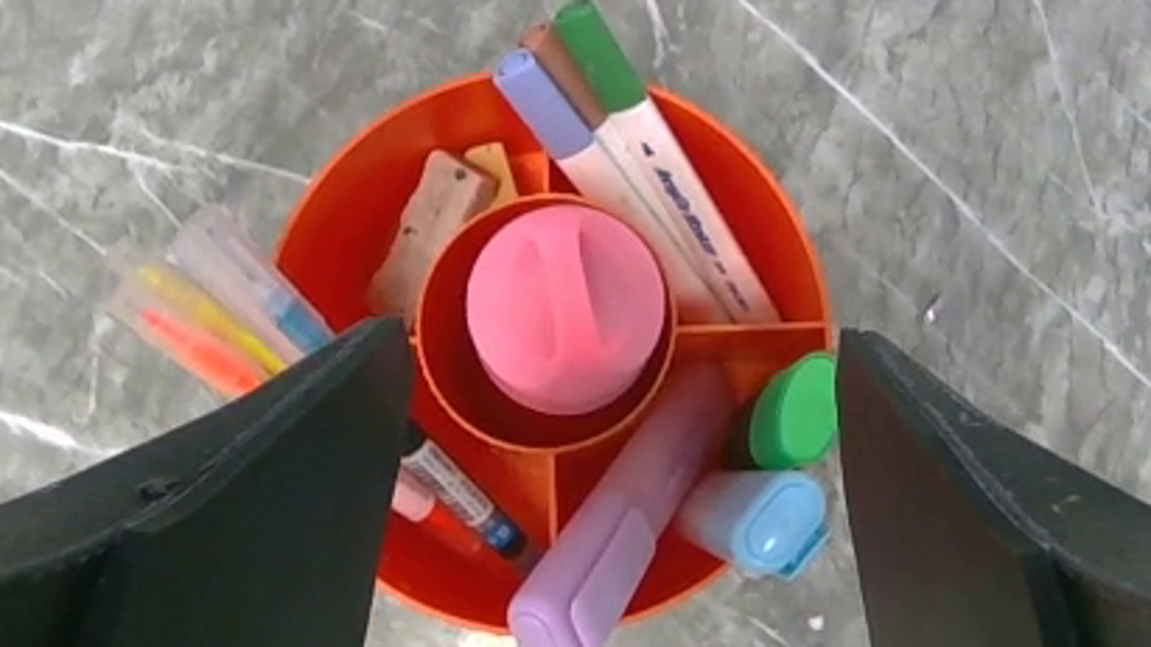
the pink cap breadth:
4 cm
nearer of the lilac stick and the pink cap:
the pink cap
